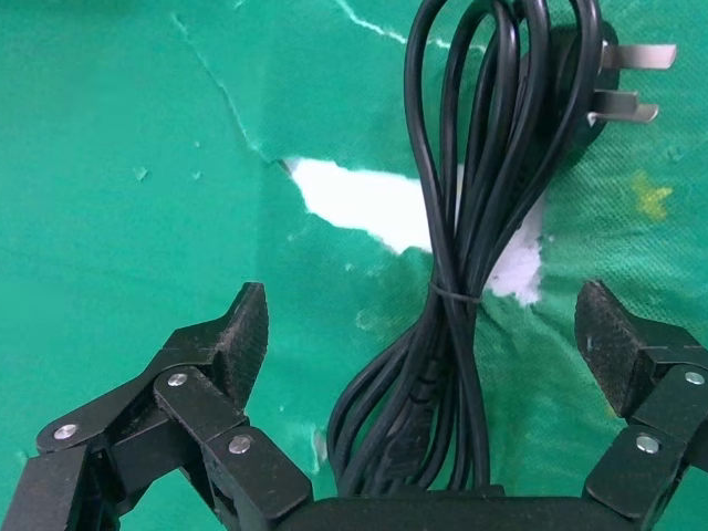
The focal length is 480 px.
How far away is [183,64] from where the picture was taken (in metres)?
0.228

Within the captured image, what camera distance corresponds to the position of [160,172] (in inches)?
9.40

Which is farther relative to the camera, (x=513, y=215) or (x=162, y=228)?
(x=162, y=228)

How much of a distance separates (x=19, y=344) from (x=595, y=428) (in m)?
0.309

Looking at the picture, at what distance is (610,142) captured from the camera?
0.544 ft

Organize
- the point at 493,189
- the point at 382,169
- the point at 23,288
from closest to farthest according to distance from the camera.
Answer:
the point at 493,189
the point at 382,169
the point at 23,288

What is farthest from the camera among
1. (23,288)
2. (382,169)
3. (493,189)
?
(23,288)

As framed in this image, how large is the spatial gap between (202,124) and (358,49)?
8.1cm

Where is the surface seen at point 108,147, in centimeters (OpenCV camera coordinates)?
(-12.2, -5.9, 25.0)

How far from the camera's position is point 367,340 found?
20.7cm

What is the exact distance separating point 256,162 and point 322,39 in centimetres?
5.9

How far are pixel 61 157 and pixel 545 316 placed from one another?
0.254m

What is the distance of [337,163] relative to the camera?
7.97 inches

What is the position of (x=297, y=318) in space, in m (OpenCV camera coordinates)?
(-0.025, 0.024, 0.218)

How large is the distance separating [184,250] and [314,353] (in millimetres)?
82

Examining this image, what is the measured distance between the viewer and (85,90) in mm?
252

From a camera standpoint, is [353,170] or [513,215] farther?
[353,170]

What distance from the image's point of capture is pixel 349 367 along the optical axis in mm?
210

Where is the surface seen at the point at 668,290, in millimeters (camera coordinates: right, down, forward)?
(114, 9, 164)

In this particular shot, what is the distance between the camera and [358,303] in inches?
8.17

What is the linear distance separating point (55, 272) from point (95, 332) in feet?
0.134

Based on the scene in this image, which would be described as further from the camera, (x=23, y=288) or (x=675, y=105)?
(x=23, y=288)

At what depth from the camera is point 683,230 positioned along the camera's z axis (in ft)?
0.526
